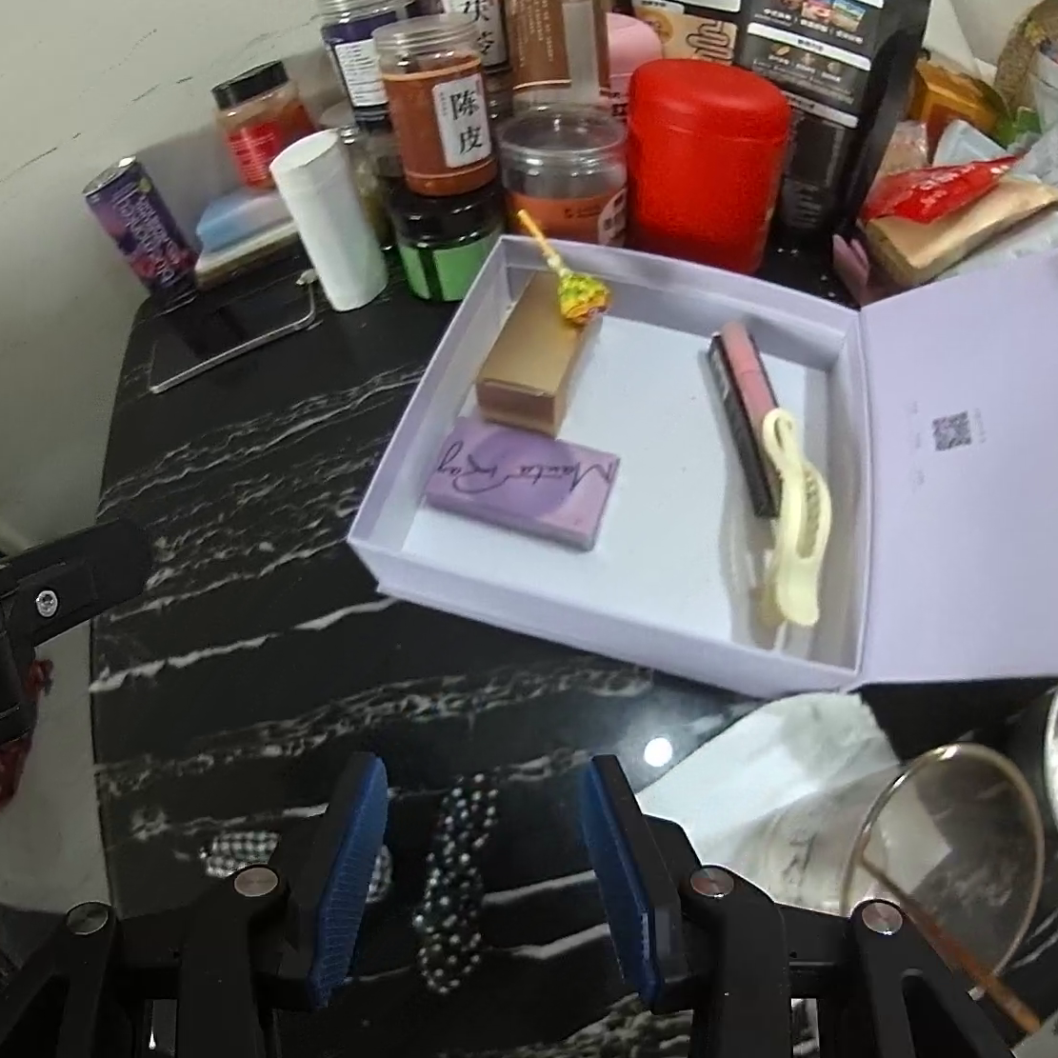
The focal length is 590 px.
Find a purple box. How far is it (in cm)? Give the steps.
Location: (509, 477)
Endpoints: (437, 457), (605, 504)
Size in pixels = √((605 - 437)² + (504 - 457)²) = 174 px
Physical size ≈ 8.8 cm
Distance from the camera = focal length × physical size / size in pixels = 590 × 8.8 / 174 = 29.8 cm
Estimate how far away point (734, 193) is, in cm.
26.3
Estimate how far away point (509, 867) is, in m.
0.24
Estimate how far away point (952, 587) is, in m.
0.17
